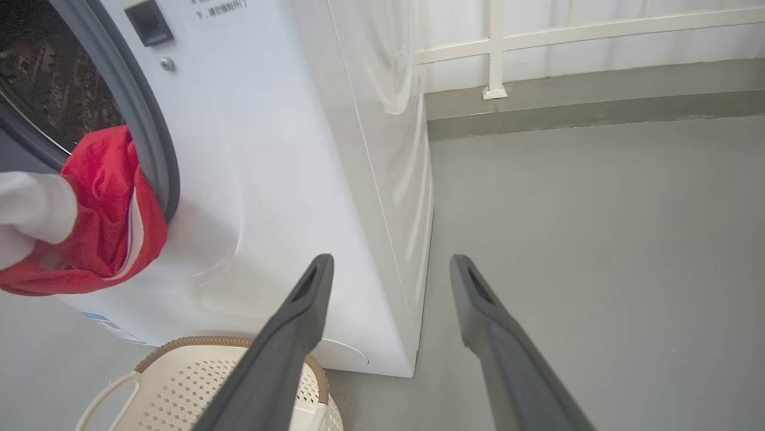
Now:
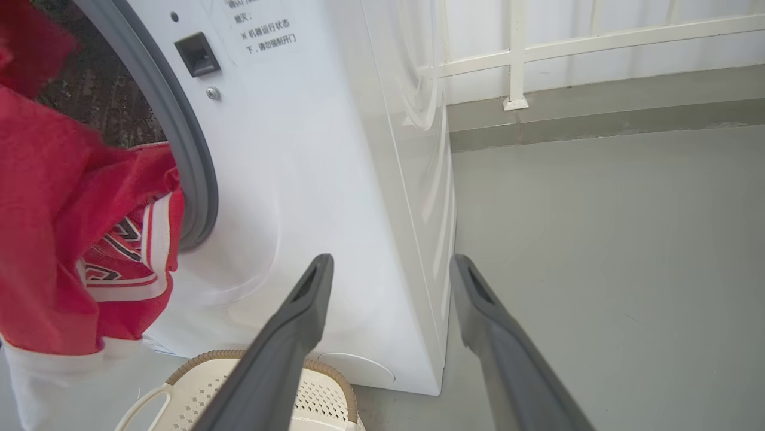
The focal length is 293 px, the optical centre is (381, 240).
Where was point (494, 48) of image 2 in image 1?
[474, 35]
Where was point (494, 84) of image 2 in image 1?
[474, 73]
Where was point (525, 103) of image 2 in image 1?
[503, 92]
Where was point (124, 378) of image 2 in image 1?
[93, 369]
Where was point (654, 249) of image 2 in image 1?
[621, 236]
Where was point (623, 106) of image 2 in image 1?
[597, 97]
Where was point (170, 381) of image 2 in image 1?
[138, 368]
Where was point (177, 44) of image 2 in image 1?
[127, 11]
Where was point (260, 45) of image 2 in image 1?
[210, 11]
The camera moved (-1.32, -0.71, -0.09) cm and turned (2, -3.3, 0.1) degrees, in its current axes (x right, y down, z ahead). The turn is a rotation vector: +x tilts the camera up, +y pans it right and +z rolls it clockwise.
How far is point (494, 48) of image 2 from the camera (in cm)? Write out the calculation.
Match in image 1: (474, 35)
Lens distortion: small
Corrected for the turn = (474, 35) rotated by (-2, 3.3, -0.1) degrees = (490, 46)
Shift in x = 490 − 494 = -4 px, too small to triangulate
Estimated depth ≈ 95.6 cm
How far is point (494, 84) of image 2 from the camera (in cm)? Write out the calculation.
Match in image 1: (474, 73)
Lens distortion: small
Corrected for the turn = (474, 73) rotated by (-2, 3.3, -0.1) degrees = (491, 83)
Shift in x = 491 − 494 = -3 px, too small to triangulate
Estimated depth ≈ 106.5 cm
